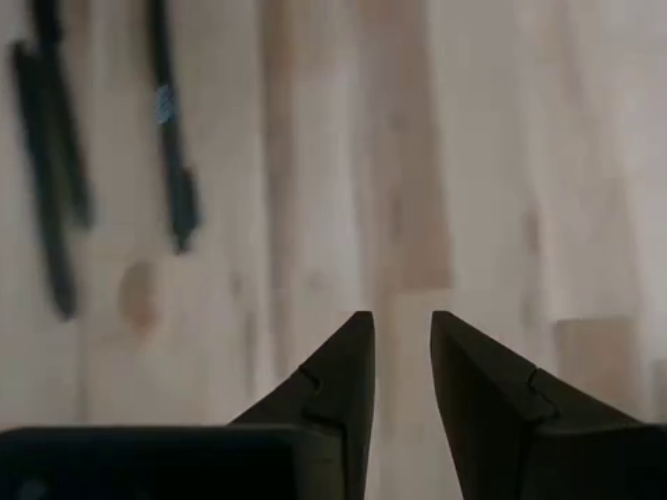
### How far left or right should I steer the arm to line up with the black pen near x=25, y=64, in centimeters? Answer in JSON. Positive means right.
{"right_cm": -19.2}

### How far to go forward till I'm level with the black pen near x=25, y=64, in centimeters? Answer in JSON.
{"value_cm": 16.0}

